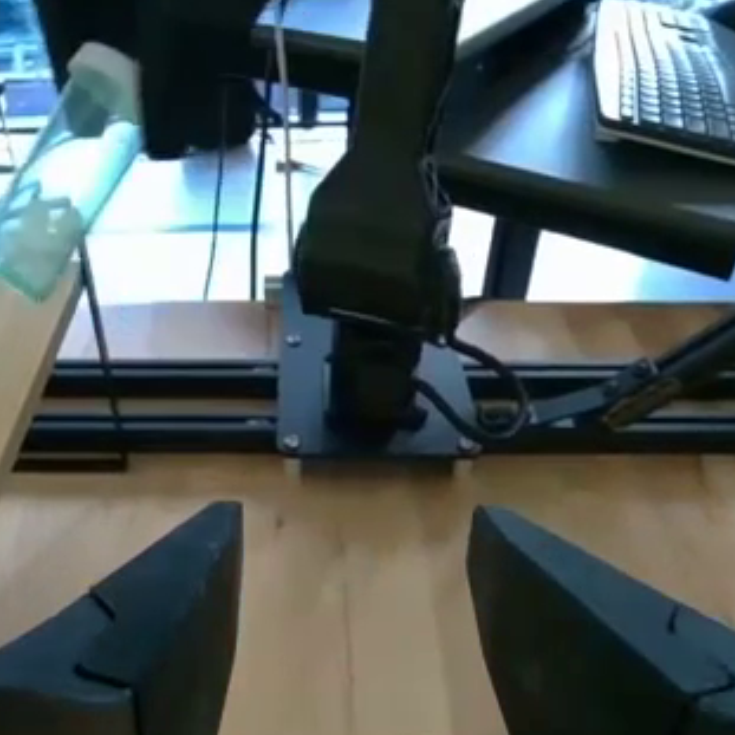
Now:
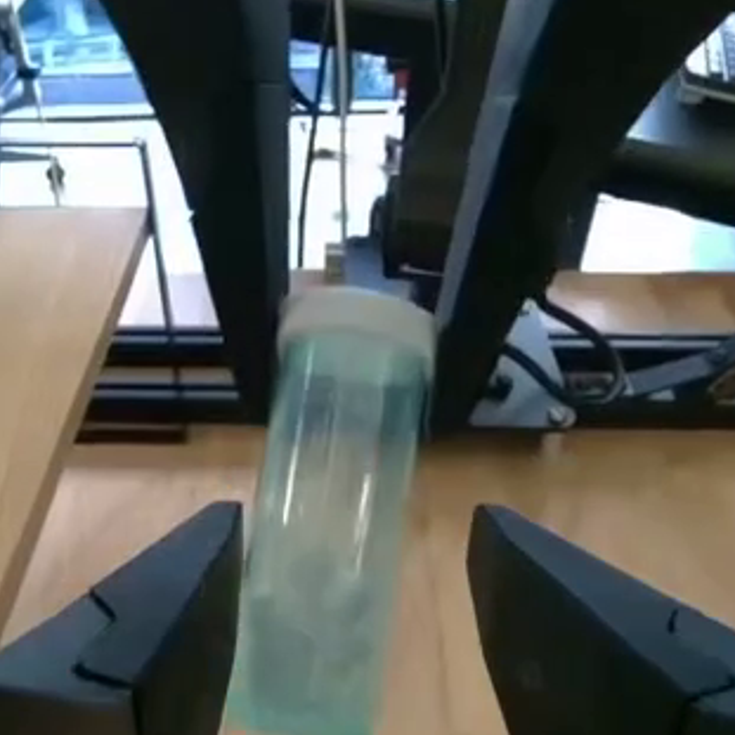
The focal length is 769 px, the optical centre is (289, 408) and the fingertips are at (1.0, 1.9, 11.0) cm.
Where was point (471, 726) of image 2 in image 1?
[374, 733]
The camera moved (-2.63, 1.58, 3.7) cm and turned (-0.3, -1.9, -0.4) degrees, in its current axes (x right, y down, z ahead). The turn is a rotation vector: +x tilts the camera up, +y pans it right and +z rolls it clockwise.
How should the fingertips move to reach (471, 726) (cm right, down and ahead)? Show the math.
In image 1: (374, 733)
Lens distortion: small
Corrected for the turn = (374, 733) rotated by (0.3, 1.9, 0.4) degrees = (397, 730)
Parallax in x = 397 - 471 = -74 px
Pixels from centre = 397 - 289 = 108 px
Depth = (focal length × move right - pixels from centre × move ahead) / parallax = (769 × (-2.63) - 108 × 3.7) / (-74) = (-2022.47 - 399.6) / (-74) = -2422.07 / (-74) = 32.7 cm
Right of the camera ≈ 7.8 cm
Down from the camera ≈ 13.7 cm
Offset = (right, down, depth) - fingertips = (7.8, 13.7, 32.7) - (1.0, 1.9, 11.0) = (6.8, 11.8, 21.7) cm
Would the fingertips close on that exact spot? no
